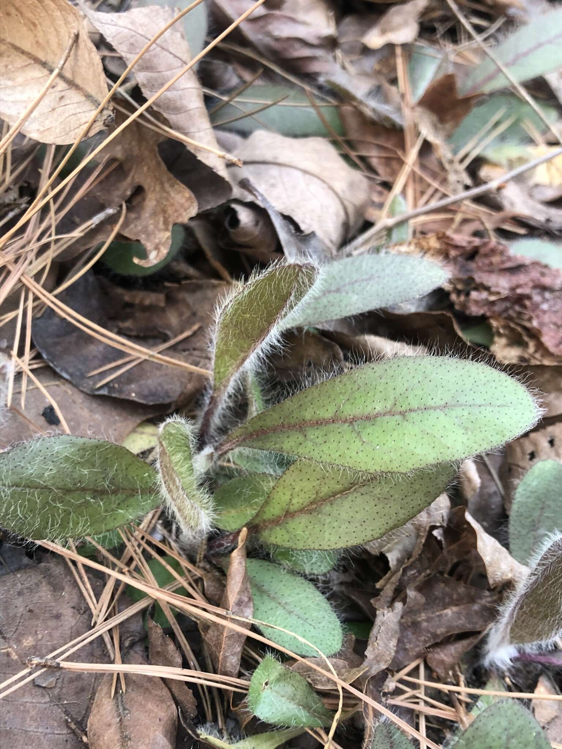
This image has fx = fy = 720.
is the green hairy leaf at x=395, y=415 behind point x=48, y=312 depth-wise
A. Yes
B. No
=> B
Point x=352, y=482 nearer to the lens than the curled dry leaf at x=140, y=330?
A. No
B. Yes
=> B
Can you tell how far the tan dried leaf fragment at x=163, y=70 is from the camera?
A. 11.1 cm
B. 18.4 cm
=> B
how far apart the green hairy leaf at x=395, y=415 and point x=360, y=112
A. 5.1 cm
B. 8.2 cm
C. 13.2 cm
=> C
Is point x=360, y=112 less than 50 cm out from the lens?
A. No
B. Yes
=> B
